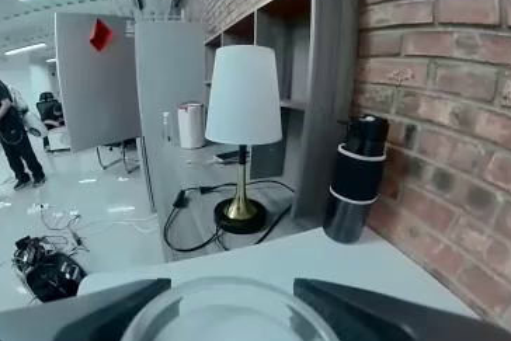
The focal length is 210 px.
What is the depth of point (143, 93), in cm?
139.8
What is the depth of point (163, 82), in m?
1.41
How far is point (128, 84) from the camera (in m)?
1.33
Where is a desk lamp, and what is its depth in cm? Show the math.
Pixel: (244, 100)
Endpoints: (209, 139), (280, 139)
Span in the image = 280 - 209 = 71 px
Actual span: about 13.2 cm
Depth = focal length * actual span / span in the image = 210 * 13.2 / 71 = 39.0 cm
